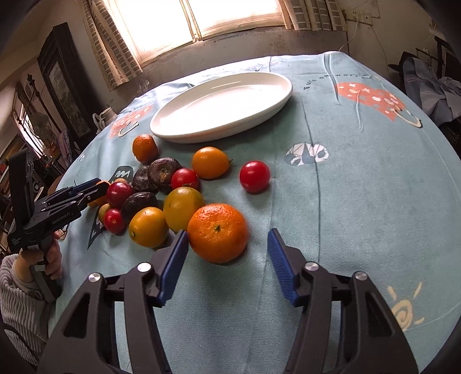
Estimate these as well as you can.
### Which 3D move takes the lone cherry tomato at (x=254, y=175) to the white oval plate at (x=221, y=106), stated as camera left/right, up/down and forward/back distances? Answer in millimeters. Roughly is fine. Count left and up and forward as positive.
+35, +141, +152

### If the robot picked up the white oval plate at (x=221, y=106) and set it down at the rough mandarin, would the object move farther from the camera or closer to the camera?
closer

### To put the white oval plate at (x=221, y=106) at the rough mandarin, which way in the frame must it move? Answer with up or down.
down

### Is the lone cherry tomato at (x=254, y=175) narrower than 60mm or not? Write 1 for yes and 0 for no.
1

